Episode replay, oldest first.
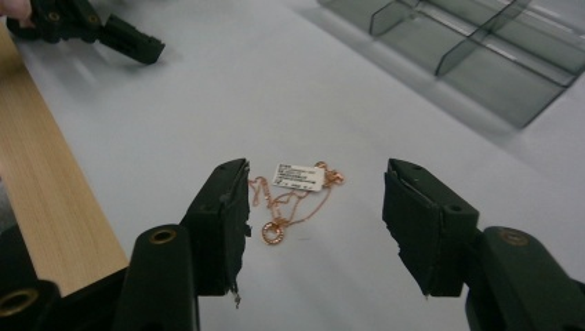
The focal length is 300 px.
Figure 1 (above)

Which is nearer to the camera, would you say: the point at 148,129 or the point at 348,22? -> the point at 148,129
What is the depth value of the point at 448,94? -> 20.4 cm
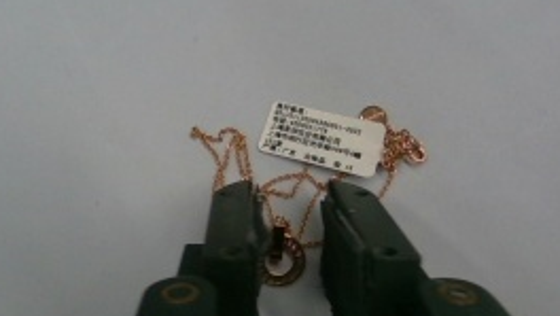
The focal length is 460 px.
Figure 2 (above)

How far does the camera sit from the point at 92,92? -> 12.6 cm
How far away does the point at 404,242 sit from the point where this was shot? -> 7.7 cm
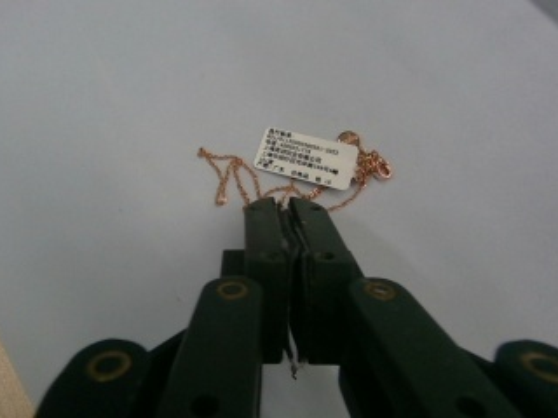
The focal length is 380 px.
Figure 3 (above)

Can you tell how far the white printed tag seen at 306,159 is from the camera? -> 12.1 cm
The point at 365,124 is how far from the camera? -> 12.7 cm
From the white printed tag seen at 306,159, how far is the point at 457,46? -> 7.0 cm
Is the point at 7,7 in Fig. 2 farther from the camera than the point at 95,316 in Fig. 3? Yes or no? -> yes
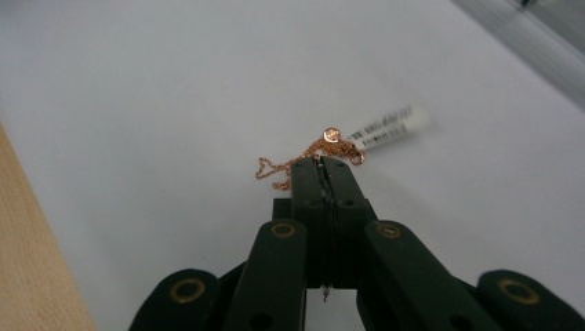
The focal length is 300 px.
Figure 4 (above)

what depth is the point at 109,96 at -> 14.3 cm
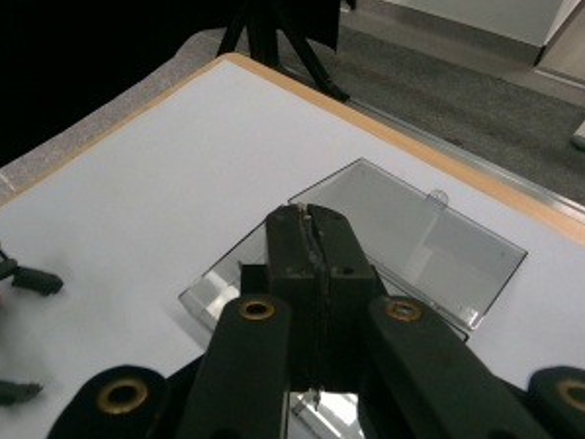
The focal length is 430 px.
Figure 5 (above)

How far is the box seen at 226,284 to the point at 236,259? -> 2.4 cm
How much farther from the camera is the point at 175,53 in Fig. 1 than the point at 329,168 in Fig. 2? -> 12.8 cm
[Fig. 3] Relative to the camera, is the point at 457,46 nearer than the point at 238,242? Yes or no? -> no
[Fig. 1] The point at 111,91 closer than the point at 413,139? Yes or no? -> no
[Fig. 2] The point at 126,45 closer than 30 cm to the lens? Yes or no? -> yes
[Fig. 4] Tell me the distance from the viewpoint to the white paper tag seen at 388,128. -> 12.9 cm
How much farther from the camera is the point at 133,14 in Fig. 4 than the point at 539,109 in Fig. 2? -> 2.5 cm
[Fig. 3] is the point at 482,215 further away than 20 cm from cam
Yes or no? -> no
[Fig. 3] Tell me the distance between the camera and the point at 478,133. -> 12.9 cm
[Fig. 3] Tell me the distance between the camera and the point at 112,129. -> 12.2 cm
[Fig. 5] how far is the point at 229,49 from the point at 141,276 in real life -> 126.5 cm
